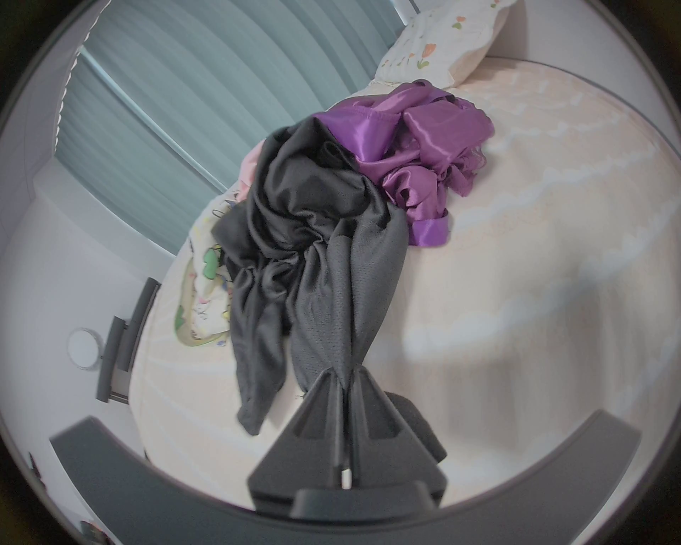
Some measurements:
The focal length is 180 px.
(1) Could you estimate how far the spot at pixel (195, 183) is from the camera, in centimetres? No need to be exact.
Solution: Around 131 centimetres.
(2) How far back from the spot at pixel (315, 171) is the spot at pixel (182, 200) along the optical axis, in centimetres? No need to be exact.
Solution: Something like 130 centimetres.
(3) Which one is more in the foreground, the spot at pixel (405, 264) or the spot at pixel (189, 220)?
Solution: The spot at pixel (405, 264) is closest.
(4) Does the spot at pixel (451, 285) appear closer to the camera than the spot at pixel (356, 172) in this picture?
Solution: yes
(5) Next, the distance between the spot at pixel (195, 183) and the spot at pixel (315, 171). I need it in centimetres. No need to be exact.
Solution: ~191 centimetres
